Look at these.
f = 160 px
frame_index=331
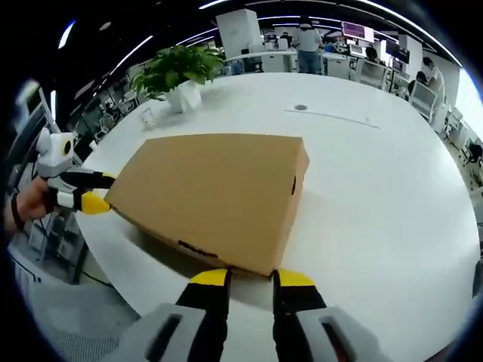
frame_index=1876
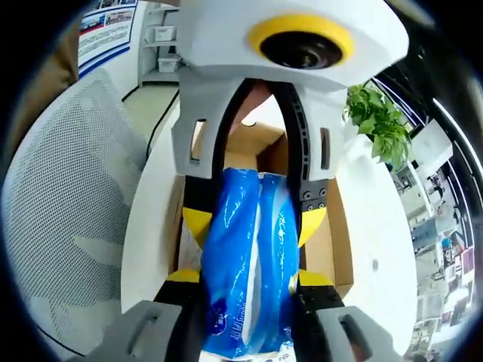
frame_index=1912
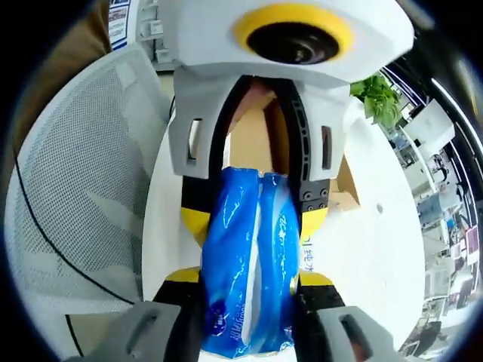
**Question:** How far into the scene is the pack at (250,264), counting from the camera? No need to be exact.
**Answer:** around 3 inches

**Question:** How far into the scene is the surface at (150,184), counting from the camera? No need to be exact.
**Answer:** around 9 inches

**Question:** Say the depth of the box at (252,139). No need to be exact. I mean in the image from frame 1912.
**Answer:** around 13 inches

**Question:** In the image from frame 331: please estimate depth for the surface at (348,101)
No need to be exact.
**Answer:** around 16 inches

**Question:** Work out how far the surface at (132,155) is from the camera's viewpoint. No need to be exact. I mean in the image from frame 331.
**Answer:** around 18 inches

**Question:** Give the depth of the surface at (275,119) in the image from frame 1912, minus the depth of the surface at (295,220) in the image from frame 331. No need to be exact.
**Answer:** 6 inches

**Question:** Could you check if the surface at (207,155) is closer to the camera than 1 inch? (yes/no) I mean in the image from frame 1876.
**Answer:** no

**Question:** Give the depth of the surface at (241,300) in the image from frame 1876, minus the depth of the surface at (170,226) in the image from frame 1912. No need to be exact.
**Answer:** -6 inches

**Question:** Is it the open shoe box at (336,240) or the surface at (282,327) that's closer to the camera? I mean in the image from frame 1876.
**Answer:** the surface at (282,327)

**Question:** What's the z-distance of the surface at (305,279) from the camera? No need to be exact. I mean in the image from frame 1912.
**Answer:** around 3 inches

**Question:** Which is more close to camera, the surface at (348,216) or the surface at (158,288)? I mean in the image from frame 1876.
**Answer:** the surface at (158,288)

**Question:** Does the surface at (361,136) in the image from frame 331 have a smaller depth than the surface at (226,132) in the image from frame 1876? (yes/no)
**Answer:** no

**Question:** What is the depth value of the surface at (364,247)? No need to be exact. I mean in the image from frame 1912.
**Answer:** around 12 inches

